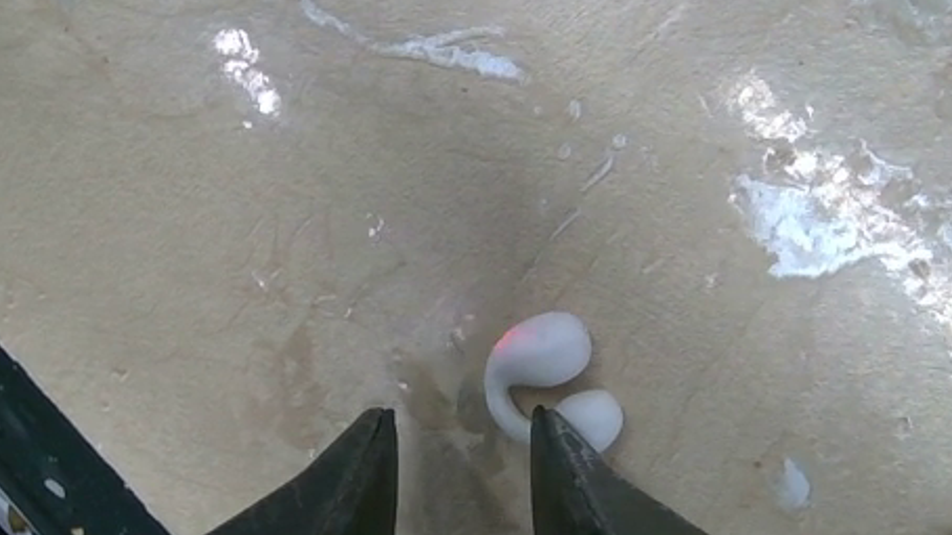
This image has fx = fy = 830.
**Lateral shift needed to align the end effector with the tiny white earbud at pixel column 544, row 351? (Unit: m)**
0.016 right

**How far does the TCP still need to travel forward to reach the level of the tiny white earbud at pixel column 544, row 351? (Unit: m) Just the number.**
0.015

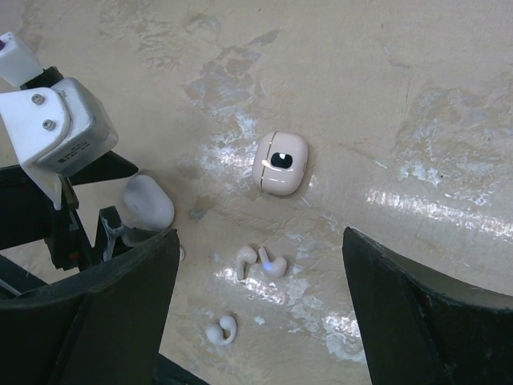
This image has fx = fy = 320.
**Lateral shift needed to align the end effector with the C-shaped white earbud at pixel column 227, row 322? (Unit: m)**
0.030 left

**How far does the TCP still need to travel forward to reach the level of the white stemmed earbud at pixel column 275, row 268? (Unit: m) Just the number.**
0.039

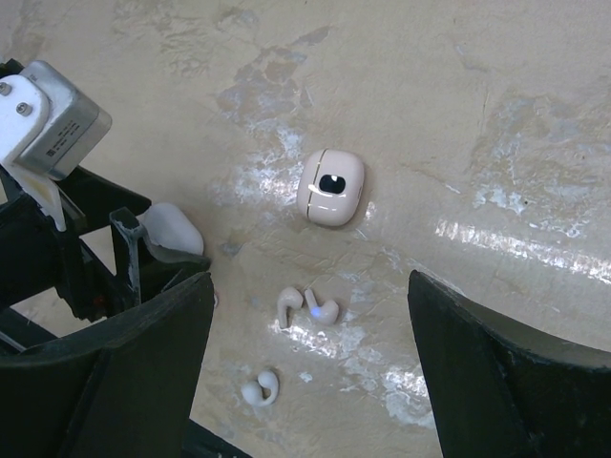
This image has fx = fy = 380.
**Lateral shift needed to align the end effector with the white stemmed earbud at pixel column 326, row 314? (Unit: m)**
0.010 right

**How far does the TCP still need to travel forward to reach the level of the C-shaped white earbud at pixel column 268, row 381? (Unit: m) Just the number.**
0.010

